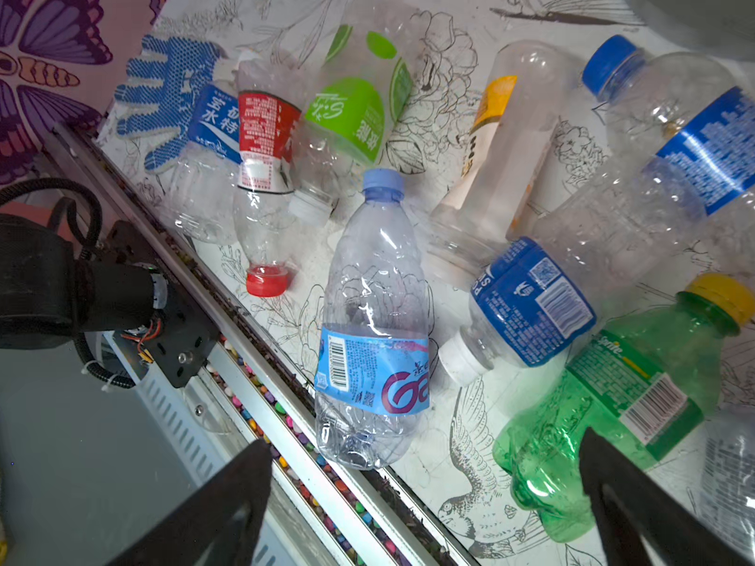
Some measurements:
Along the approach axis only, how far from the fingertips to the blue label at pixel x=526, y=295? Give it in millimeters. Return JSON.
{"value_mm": 89}
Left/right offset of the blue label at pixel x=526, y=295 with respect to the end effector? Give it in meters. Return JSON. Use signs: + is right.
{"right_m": 0.05}
